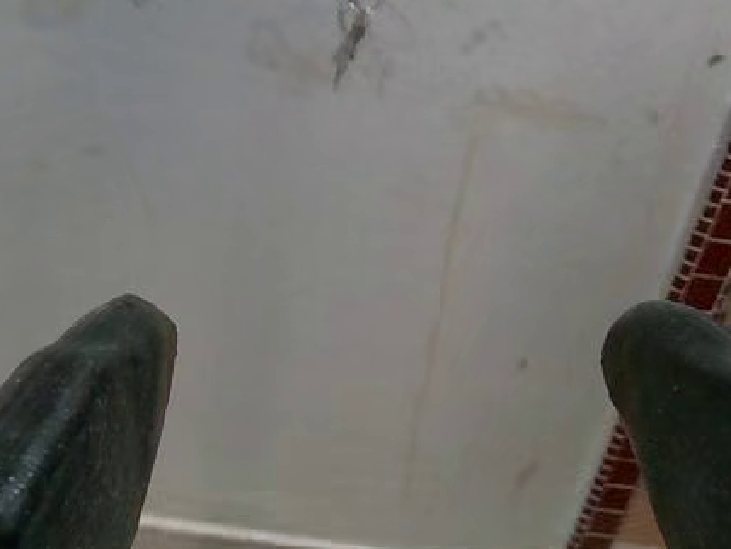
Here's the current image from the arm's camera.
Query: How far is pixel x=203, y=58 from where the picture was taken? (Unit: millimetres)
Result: 823 millimetres.
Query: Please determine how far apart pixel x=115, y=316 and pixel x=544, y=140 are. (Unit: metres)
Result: 0.84 metres.
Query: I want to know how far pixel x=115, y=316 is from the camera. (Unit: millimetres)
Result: 88 millimetres.
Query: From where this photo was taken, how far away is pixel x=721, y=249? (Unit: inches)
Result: 35 inches.
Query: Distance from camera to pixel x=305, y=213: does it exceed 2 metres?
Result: Nope.
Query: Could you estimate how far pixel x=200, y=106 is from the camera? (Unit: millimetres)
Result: 844 millimetres.
